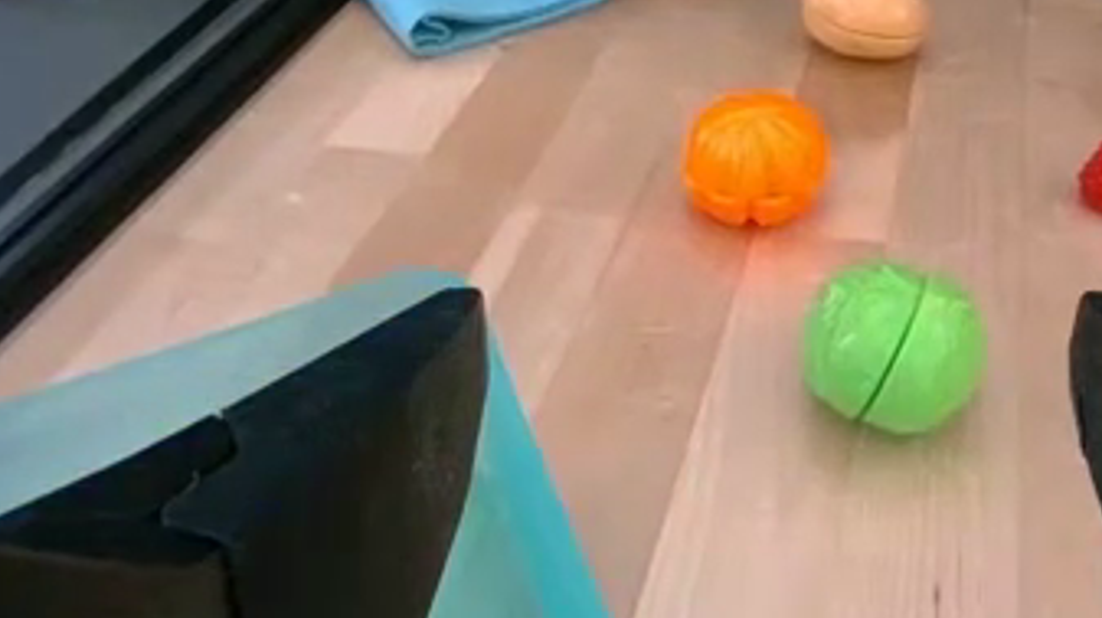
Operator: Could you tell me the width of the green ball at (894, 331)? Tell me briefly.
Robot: The width across the green ball at (894, 331) works out to 5cm.
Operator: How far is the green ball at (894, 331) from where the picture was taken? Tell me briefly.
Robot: The range from the camera to the green ball at (894, 331) is 29cm.
